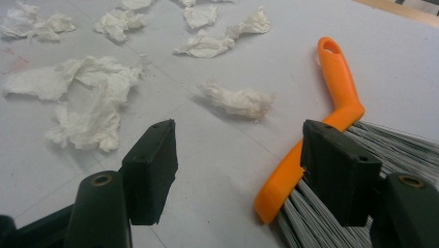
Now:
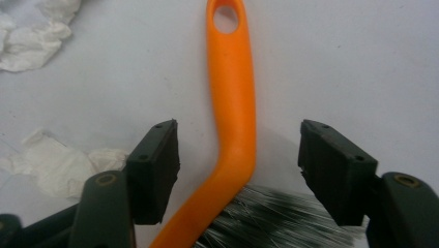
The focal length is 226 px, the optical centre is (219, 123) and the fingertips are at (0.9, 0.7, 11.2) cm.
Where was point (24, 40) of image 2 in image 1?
[211, 41]
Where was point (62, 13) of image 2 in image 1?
[235, 35]
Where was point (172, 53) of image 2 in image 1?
[293, 65]
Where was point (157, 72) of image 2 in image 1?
[285, 71]
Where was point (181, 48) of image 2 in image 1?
[299, 63]
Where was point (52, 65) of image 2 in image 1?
[217, 58]
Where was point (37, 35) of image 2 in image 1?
[218, 41]
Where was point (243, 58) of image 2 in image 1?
[344, 66]
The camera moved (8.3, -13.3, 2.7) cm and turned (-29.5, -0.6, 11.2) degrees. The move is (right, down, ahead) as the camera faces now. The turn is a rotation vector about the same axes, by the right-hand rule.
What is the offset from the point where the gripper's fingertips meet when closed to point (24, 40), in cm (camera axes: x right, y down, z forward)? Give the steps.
In image 1: (211, 41)
Lens distortion: small
Corrected for the turn = (211, 41) rotated by (29.5, 0.6, -11.2) degrees = (173, -135)
Parallax in y = -135 - 40 = -175 px
Pixels from centre = -135 - 123 = -258 px
Depth = (focal length * move down - pixels from centre * move ahead) / parallax = (226 * (-13.3) - (-258) * 2.7) / (-175) = (-3005.8 - (-696.6)) / (-175) = -2309.2 / (-175) = 13.2 cm
Right of the camera = (x - centre x) * depth / focal length = (24 - 219) * 13.2 / 226 = -11.4 cm
Down from the camera = (y - centre y) * depth / focal length = (40 - 123) * 13.2 / 226 = -4.8 cm
From the fingertips = (right, down, depth) - fingertips = (-11.4, -4.8, 13.2) - (0.9, 0.7, 11.2) = (-12.3, -5.5, 2.0) cm
If I closed now, would that point be between the fingertips? no
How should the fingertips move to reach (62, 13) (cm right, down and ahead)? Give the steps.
In image 1: (235, 35)
Lens distortion: small
Corrected for the turn = (235, 35) rotated by (29.5, 0.6, -11.2) degrees = (205, -156)
Parallax in y = -156 - 13 = -169 px
Pixels from centre = -156 - 123 = -279 px
Depth = (focal length * move down - pixels from centre * move ahead) / parallax = (226 * (-13.3) - (-279) * 2.7) / (-169) = (-3005.8 - (-753.3)) / (-169) = -2252.5 / (-169) = 13.3 cm
Right of the camera = (x - centre x) * depth / focal length = (62 - 219) * 13.3 / 226 = -9.2 cm
Down from the camera = (y - centre y) * depth / focal length = (13 - 123) * 13.3 / 226 = -6.5 cm
From the fingertips = (right, down, depth) - fingertips = (-9.2, -6.5, 13.3) - (0.9, 0.7, 11.2) = (-10.1, -7.2, 2.1) cm
If I closed now, would that point be between the fingertips? no
